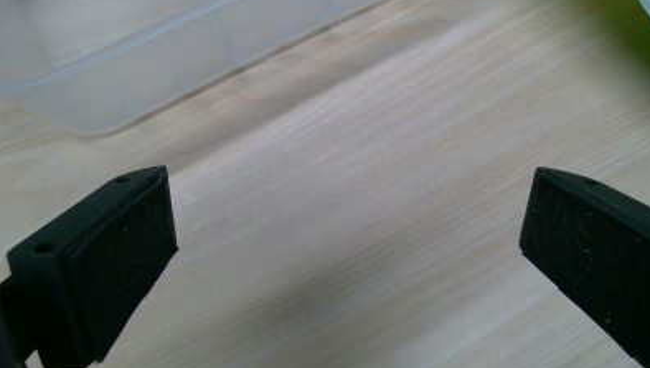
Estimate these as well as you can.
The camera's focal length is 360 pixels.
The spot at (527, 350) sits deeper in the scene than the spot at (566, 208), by six centimetres.
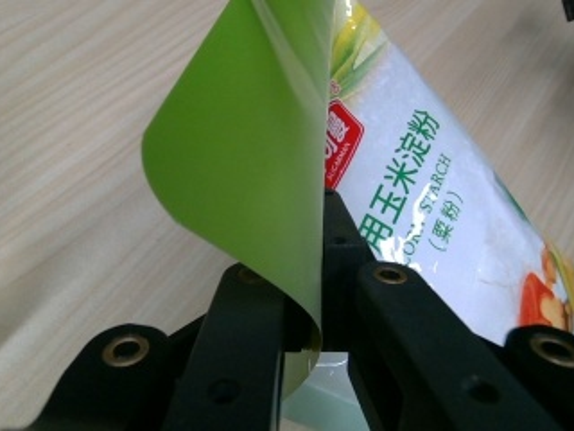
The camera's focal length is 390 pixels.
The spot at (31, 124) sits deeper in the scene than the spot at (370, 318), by twelve centimetres.
